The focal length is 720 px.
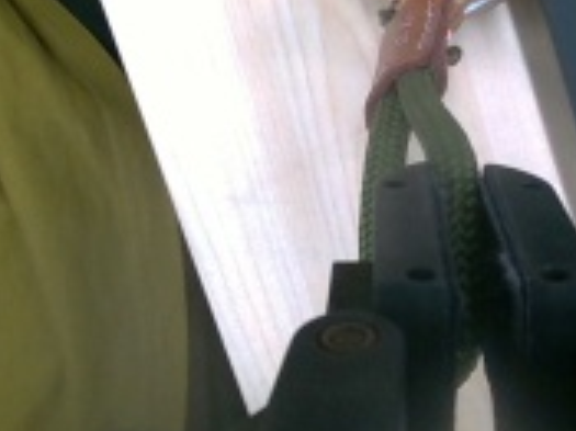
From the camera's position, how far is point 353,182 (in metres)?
0.232

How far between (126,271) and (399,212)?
0.241 meters

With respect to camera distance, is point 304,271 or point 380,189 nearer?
point 380,189

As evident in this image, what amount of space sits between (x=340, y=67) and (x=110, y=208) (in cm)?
13.4

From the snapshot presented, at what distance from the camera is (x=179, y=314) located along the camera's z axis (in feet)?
1.078

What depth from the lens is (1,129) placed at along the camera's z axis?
300mm

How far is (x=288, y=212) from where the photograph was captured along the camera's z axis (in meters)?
0.241

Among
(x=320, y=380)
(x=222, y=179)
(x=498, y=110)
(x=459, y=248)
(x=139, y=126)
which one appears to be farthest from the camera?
(x=139, y=126)

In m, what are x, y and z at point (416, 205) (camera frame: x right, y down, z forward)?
(0.017, -0.001, 0.093)

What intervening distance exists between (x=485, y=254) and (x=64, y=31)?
0.274 metres

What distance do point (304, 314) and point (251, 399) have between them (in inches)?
1.56

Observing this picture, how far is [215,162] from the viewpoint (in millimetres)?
243

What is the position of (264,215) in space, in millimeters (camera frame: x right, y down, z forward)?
(-7, 0, 243)

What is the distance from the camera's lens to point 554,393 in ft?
0.249

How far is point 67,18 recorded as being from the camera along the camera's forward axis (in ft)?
1.064

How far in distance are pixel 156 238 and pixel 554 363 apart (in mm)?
260

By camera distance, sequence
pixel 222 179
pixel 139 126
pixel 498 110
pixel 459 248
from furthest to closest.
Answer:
pixel 139 126 > pixel 222 179 > pixel 498 110 > pixel 459 248

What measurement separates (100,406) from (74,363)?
0.082 feet

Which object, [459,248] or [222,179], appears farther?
[222,179]

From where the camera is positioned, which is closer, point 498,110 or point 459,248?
point 459,248

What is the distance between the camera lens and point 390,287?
3.07 inches

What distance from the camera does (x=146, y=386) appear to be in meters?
0.331

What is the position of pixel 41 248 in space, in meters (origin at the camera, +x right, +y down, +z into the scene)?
(-0.096, 0.013, 0.302)
